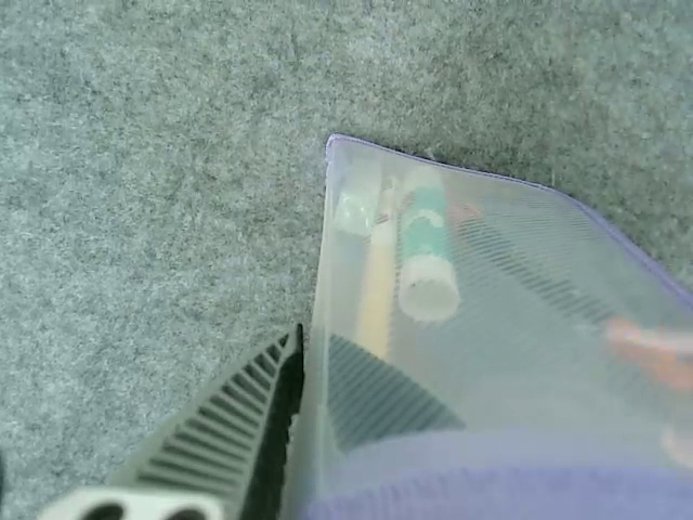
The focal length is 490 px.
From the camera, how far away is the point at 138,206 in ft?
0.762

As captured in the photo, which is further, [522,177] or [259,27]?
[522,177]

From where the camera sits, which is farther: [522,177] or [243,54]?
[522,177]

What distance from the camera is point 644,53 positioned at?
0.260 meters

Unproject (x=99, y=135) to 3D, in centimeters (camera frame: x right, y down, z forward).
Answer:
(-11.3, -5.8, 22.6)

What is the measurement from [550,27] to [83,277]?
10.30 inches

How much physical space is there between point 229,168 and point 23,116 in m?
0.092

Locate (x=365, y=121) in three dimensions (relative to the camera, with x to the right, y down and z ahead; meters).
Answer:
(0.010, -0.069, 0.243)

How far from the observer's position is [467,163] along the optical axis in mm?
253

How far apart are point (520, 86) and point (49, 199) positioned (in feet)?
0.773

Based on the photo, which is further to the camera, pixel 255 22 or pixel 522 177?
pixel 522 177

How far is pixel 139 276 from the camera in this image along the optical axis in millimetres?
236

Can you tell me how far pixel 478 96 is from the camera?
0.819 ft

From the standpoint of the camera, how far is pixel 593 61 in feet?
0.841

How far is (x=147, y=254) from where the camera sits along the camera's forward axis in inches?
9.26

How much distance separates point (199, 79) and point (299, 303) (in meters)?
0.117

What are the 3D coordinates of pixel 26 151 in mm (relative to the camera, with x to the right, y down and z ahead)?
(-144, -50, 222)

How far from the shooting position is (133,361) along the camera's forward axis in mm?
240

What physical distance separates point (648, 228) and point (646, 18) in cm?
11.1

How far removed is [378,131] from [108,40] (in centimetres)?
13.0

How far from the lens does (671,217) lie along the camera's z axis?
275mm
